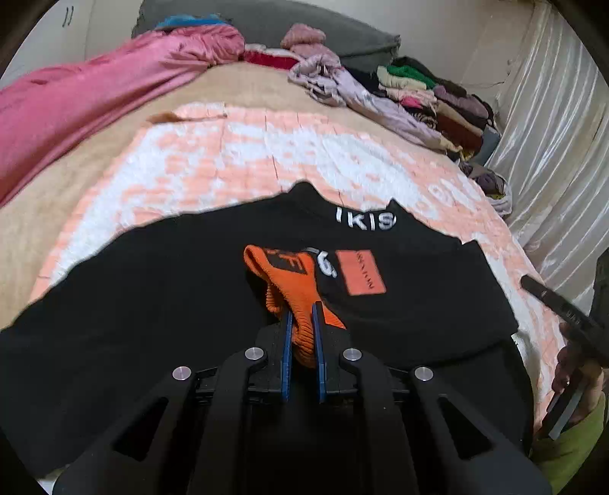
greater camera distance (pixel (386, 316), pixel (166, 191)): pixel (166, 191)
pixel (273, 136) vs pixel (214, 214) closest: pixel (214, 214)
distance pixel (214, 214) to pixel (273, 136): 24.7 cm
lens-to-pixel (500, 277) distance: 31.0 cm
